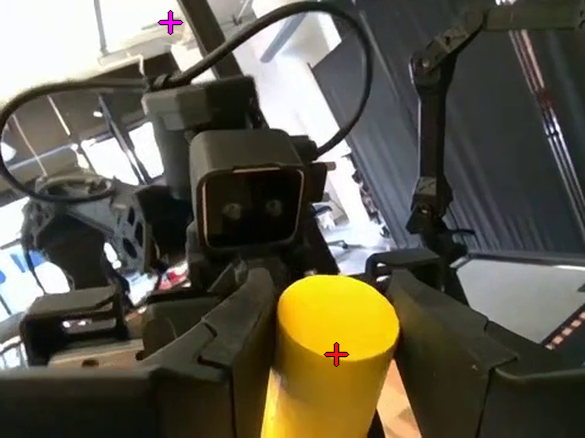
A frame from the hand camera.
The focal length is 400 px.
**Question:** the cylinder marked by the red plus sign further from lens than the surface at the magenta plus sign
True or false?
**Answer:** False

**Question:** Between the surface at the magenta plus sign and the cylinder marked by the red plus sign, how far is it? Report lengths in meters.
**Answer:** 4.46

